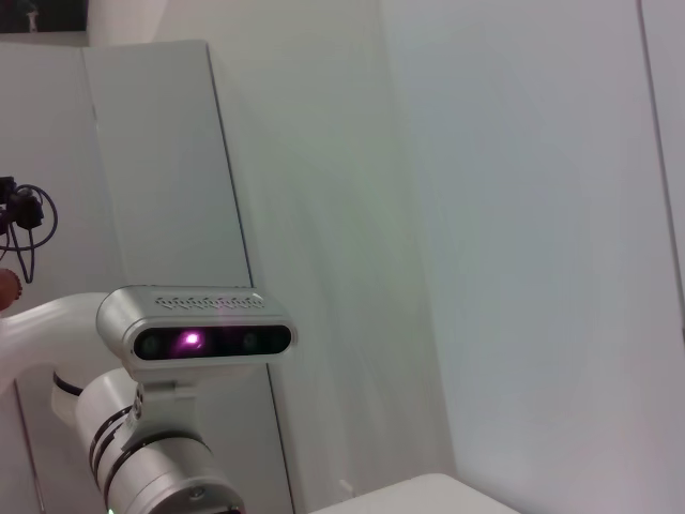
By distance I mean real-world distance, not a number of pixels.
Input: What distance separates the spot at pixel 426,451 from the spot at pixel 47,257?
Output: 110 cm
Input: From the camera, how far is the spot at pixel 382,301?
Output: 125 cm
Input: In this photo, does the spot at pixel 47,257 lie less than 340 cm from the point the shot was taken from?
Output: Yes
